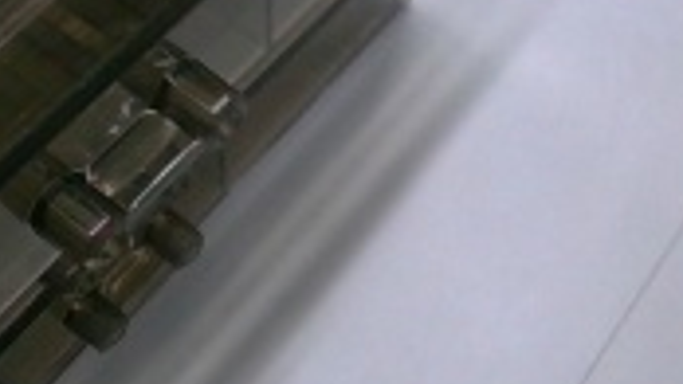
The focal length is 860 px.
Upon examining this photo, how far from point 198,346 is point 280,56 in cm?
7.0

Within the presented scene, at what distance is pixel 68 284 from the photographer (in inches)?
6.72

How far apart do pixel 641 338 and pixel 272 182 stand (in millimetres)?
100

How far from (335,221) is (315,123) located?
0.029 m

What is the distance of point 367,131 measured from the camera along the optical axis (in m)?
0.230

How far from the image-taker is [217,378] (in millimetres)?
196

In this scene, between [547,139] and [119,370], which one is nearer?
[119,370]

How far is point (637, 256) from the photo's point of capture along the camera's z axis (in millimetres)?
220

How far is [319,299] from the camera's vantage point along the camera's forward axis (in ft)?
0.679

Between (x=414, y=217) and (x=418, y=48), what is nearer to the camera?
(x=414, y=217)

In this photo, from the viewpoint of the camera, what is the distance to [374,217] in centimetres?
21.9

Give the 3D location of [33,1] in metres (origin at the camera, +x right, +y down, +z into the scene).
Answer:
(-0.041, -0.025, 0.115)

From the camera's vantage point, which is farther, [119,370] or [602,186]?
[602,186]

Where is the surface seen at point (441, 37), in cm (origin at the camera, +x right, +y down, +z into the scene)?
(2.8, -4.3, 24.7)

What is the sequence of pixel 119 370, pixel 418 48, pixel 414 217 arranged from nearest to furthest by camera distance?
1. pixel 119 370
2. pixel 414 217
3. pixel 418 48

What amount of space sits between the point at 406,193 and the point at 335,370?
51 mm

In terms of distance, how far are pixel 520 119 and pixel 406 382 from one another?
0.081 m

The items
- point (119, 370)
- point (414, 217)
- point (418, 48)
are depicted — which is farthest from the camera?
point (418, 48)

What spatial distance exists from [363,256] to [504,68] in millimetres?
71

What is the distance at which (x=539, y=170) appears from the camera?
0.230 metres

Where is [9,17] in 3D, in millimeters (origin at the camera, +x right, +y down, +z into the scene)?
(-43, -23, 113)

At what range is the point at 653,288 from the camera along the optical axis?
21.6 centimetres

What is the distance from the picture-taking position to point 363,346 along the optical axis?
7.96 inches
